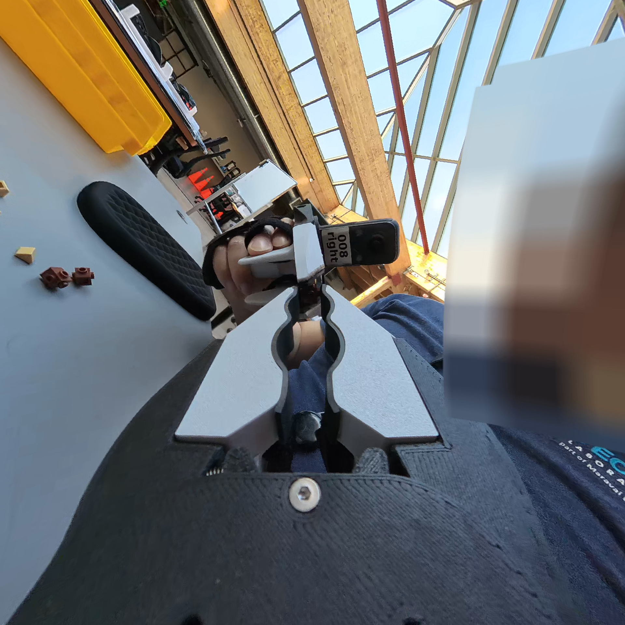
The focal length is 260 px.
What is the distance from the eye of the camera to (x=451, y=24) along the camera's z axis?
4694mm

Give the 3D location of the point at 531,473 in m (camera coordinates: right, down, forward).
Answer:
(0.159, 0.117, 0.191)

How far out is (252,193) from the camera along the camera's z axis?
304.5cm

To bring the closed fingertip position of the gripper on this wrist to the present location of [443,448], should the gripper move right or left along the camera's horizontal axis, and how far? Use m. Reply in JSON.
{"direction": "right", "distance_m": 0.031}

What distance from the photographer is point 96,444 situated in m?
0.128

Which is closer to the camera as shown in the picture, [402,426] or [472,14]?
[402,426]

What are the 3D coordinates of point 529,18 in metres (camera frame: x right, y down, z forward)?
(2.977, -4.031, 3.598)

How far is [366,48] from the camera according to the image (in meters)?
4.922

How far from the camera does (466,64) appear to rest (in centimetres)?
477.4

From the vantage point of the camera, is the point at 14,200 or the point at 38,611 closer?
the point at 38,611

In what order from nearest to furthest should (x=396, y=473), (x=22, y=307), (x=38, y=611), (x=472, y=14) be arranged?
(x=38, y=611) < (x=396, y=473) < (x=22, y=307) < (x=472, y=14)

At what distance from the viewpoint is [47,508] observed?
0.322 feet

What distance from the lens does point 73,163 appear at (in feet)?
0.926

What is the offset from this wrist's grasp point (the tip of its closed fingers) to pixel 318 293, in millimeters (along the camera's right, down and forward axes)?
(4, 4, -7)

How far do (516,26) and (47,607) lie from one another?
20.951 feet

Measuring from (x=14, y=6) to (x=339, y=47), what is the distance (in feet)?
15.277

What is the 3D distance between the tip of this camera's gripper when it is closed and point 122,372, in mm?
135

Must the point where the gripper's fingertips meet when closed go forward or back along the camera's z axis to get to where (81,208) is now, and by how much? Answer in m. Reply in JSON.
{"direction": "forward", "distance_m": 0.086}

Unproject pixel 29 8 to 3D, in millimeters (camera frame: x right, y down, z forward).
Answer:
(-325, -349, 301)

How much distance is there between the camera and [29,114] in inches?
10.30

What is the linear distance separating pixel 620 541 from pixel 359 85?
5146 millimetres

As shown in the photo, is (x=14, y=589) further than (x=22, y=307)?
No

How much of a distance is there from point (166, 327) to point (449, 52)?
7236mm

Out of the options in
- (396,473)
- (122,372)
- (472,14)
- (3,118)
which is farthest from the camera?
(472,14)

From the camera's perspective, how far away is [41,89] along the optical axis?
0.321 metres

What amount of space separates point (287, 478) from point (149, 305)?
249mm

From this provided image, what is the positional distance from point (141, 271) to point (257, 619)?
0.982ft
